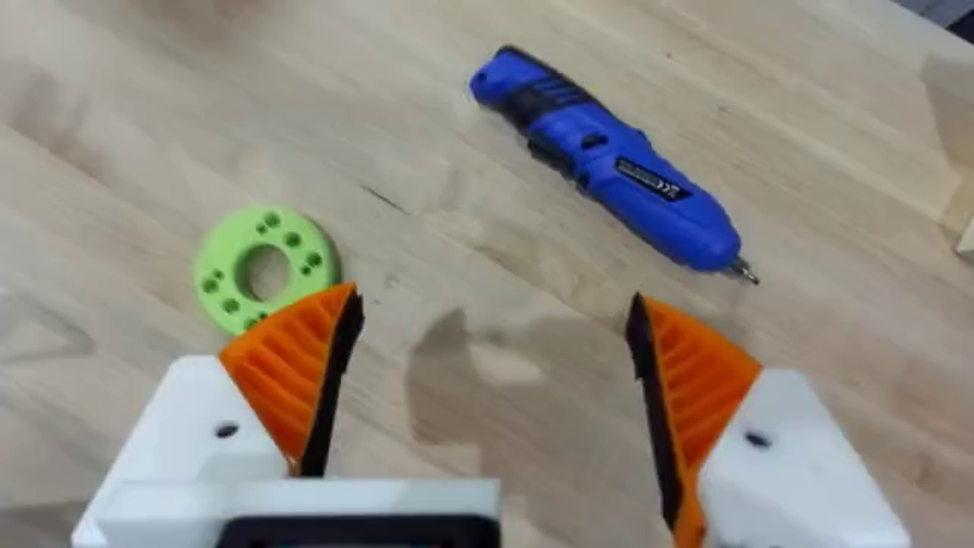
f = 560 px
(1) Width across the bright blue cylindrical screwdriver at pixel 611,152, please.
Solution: About 0.050 m.
